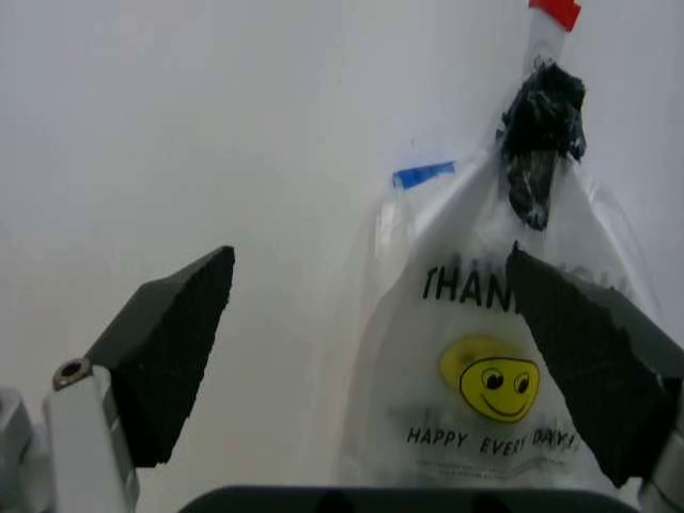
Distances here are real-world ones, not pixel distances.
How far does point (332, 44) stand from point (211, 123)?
0.138 meters

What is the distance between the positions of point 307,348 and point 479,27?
32.3 centimetres

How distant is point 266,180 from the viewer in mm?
370

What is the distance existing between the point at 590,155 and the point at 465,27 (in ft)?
0.623

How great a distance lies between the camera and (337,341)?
1.348ft

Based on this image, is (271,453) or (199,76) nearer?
(199,76)

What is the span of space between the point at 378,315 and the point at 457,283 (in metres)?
0.091

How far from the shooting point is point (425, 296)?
1.194ft

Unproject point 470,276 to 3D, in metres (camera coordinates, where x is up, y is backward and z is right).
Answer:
(-0.015, -0.372, 0.140)

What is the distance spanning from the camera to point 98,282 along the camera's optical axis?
1.221 ft

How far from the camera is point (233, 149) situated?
0.360m

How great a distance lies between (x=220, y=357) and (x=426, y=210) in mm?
261

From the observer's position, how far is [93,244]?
14.33 inches

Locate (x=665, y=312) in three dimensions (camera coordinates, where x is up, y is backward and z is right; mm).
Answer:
(-54, -455, 426)

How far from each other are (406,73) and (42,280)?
1.376 ft

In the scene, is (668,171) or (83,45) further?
(668,171)

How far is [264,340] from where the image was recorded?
40.2 cm

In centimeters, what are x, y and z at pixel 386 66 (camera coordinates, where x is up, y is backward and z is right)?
(14.8, -36.1, 4.8)

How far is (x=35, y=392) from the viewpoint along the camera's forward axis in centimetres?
38.8

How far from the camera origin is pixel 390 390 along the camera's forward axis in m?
0.378
